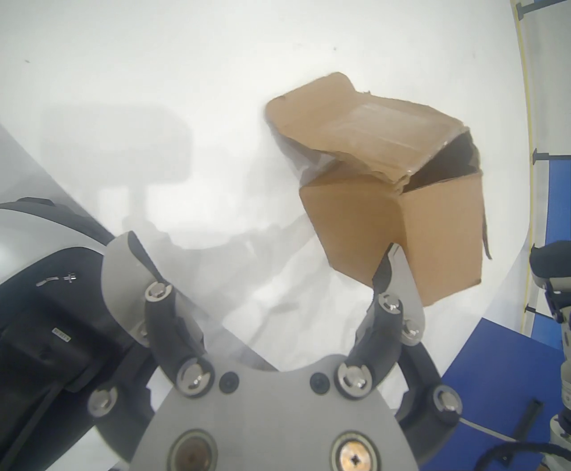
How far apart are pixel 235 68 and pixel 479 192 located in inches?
6.40

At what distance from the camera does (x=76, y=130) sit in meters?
0.10

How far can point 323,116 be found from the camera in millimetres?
142

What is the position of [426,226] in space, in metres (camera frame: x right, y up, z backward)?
(0.078, 0.005, -0.110)

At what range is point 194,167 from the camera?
12.8cm

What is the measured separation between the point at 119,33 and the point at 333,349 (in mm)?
295

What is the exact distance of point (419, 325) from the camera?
0.276 feet

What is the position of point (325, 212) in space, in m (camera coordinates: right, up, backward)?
(0.035, 0.016, -0.154)

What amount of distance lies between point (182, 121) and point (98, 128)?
42 mm

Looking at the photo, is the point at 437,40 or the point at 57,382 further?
the point at 57,382

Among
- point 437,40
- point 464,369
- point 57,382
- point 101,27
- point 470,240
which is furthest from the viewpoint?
point 464,369

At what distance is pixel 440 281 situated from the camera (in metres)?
0.12

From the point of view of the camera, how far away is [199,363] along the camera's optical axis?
61 mm

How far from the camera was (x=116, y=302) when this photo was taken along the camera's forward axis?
0.265ft

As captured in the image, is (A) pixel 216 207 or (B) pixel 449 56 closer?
(A) pixel 216 207

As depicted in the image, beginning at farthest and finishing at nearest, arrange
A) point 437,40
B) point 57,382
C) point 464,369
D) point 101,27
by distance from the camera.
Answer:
point 464,369
point 57,382
point 437,40
point 101,27

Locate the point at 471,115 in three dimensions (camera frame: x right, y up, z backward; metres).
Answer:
(0.254, 0.157, -0.259)

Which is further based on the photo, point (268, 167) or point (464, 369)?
point (464, 369)

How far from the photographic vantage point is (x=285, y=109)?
0.14 metres

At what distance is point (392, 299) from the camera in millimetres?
85

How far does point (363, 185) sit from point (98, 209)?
0.470ft

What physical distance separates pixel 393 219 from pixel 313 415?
0.308 ft

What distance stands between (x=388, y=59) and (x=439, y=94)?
3.50 inches
